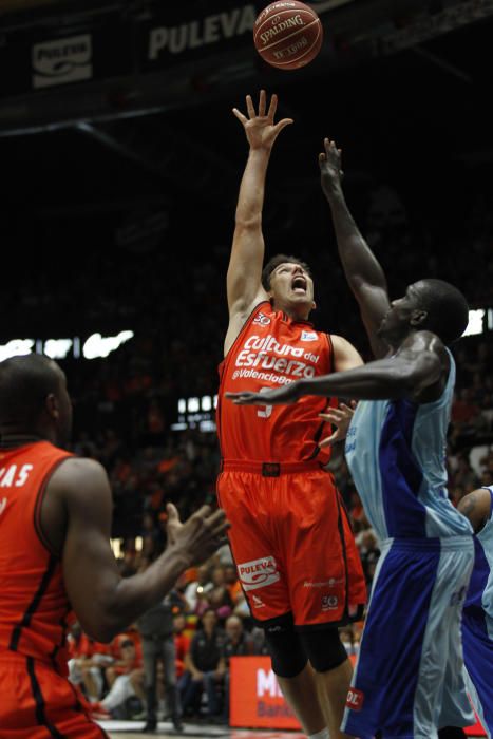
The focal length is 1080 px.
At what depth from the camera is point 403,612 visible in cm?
409

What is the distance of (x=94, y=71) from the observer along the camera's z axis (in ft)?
60.0

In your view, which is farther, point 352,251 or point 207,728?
point 207,728

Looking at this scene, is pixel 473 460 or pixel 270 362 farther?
pixel 473 460

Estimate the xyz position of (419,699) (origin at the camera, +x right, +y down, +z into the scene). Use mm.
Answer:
(646, 1231, 4020)

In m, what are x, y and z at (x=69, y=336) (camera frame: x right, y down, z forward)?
(-4.25, -0.80, 25.81)

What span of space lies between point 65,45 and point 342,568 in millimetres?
15136

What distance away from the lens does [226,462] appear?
18.3ft

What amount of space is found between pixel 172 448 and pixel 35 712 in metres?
17.8

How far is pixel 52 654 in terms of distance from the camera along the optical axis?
327cm

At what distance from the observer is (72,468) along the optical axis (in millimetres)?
3256

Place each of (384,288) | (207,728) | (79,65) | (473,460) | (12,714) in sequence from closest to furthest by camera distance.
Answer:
(12,714) → (384,288) → (207,728) → (473,460) → (79,65)

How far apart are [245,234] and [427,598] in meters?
2.59

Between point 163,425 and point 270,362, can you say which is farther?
point 163,425

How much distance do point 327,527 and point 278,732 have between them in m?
7.11

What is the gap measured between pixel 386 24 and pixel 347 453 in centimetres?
1287

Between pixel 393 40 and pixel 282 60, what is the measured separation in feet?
32.7

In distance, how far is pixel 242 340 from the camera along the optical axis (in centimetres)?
572

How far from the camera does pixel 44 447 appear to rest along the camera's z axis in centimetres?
341

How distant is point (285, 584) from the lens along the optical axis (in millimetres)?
5285

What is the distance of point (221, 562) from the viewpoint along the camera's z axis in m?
14.9

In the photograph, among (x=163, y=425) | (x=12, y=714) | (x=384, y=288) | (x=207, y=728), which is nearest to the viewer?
(x=12, y=714)

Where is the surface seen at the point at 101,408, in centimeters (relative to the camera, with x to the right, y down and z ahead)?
(-310, 83, 2312)
